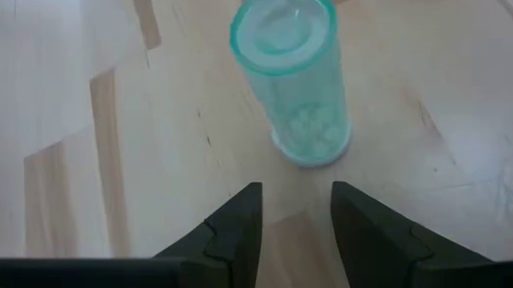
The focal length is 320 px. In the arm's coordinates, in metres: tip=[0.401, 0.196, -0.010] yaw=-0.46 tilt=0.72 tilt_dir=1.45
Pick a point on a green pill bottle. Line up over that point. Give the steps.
Green pill bottle: pixel (291, 73)
Spot straight below the gripper: (302, 195)
Offset right in the picture ≈ 0.010 m (measured in the arm's xy plane; from this camera angle, the point appears left of the landing spot)
Offset up in the picture ≈ 0.015 m
Picture right, in the arm's axes = (cos(yaw), sin(yaw)) = (cos(-0.46), sin(-0.46)) = (0.896, -0.444)
Picture up, in the arm's axes = (-sin(yaw), cos(yaw)) = (0.444, 0.896)
Move = offset right · picture right + offset up · picture up = 0.010 · (0.896, -0.444) + 0.015 · (0.444, 0.896) = (0.016, 0.009) m
Goal = tip + move = (0.401, 0.196) + (0.016, 0.009) = (0.417, 0.205) m
Length of the move = √(0.016² + 0.009²) = 0.018 m
Lined up to begin with (within 0.02 m)? 0.018 < 0.02, so yes
